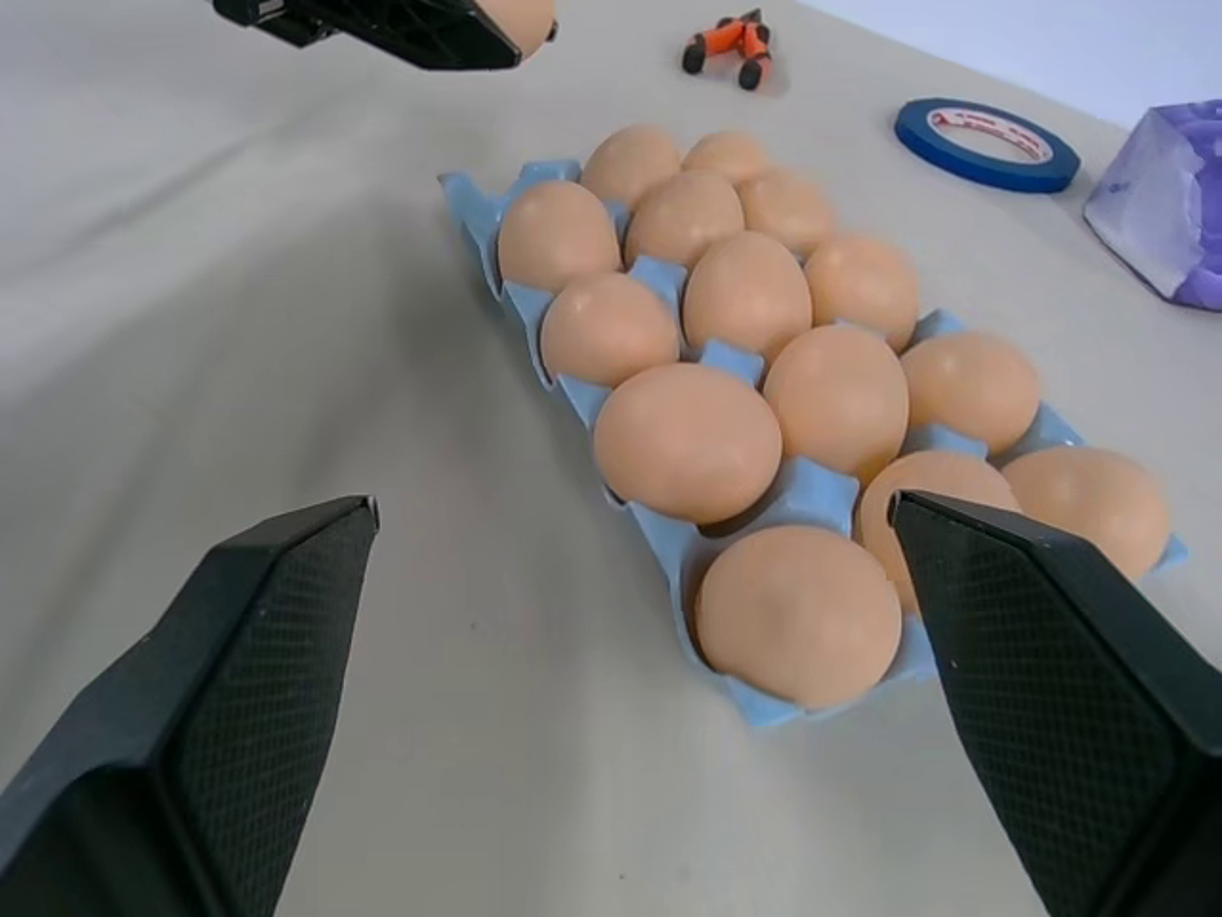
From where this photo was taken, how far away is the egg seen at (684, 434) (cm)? 17.8 cm.
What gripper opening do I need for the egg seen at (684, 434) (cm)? 4.5 cm.
